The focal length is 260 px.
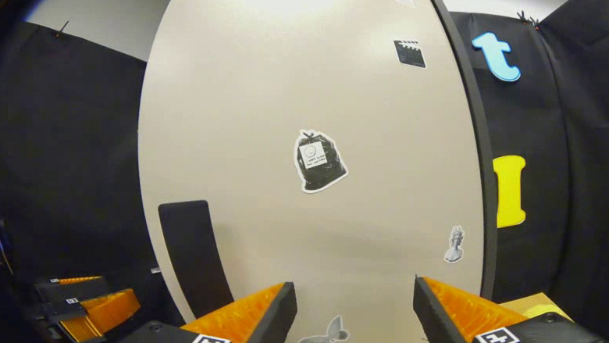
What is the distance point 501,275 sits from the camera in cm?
69.4

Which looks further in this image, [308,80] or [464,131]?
[464,131]

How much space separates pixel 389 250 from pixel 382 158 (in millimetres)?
96

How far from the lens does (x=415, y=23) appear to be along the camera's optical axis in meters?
0.25

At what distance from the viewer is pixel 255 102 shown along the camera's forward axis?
18.4cm

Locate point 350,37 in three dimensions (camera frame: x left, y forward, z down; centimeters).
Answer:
(-4.1, 21.6, -15.3)

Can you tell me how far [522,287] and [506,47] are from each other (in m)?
1.17

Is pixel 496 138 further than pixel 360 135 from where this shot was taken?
Yes

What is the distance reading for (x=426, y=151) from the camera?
0.761 feet

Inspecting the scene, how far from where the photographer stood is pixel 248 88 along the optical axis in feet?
0.60

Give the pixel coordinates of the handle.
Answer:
(194,258)

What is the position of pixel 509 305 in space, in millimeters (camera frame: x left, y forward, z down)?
(-665, 519, 532)

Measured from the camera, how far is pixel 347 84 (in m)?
0.21

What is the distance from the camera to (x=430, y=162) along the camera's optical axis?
0.763ft

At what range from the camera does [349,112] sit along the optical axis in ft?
0.68

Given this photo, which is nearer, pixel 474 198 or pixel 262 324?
pixel 262 324

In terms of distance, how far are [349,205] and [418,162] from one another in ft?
0.29

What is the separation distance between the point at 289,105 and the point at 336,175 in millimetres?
74
